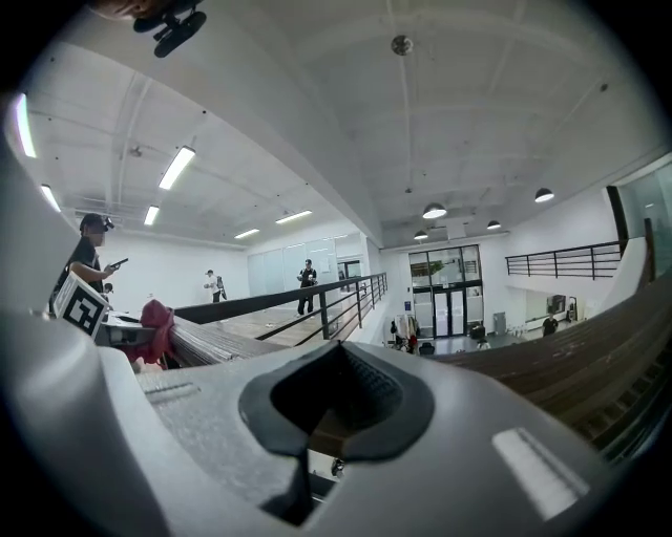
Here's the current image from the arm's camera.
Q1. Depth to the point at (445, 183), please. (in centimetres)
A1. It's roughly 390.3 cm from the lens.

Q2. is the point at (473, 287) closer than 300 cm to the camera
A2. no

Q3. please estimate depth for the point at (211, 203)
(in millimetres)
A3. It's about 3863 mm away.

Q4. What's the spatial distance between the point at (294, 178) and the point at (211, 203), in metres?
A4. It comes to 2.822 m.

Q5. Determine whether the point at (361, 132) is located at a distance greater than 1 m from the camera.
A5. yes

